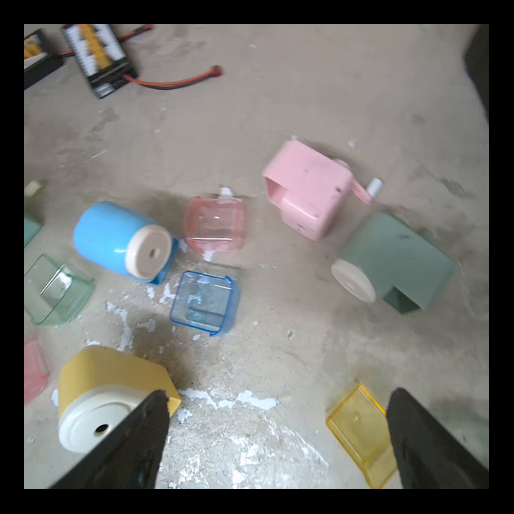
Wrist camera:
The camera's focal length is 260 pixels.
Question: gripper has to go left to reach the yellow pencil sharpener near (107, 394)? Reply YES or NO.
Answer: YES

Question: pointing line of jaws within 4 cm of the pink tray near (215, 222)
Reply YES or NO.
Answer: NO

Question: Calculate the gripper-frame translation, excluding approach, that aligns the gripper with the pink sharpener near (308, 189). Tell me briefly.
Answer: Move the gripper 2.9 cm right and 3.0 cm up.

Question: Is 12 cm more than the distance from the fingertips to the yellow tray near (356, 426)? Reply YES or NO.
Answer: NO

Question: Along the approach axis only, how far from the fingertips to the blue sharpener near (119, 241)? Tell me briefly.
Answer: 14.2 cm in the pointing direction.

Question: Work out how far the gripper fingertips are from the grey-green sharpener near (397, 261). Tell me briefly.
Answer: The gap is 16.7 cm.

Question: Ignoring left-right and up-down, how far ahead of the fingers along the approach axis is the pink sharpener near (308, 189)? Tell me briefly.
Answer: The pink sharpener near (308, 189): 18.7 cm.

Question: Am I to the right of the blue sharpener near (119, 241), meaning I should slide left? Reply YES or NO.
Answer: YES

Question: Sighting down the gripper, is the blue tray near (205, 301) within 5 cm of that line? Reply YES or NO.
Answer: NO

